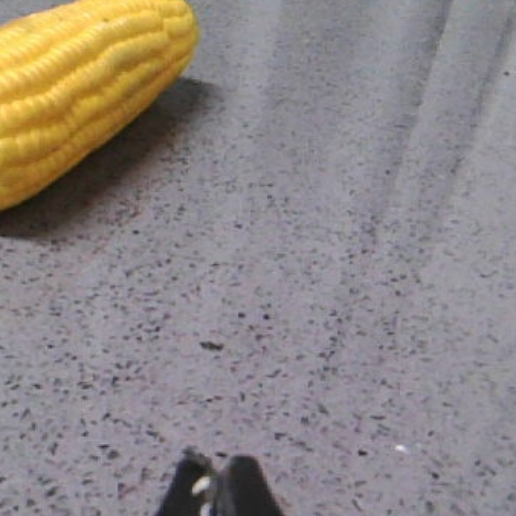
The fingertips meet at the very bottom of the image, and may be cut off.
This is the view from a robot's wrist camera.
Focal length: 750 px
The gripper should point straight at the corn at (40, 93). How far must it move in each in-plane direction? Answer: left by 5.2 cm and up by 5.2 cm
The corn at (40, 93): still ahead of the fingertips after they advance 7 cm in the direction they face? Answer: yes
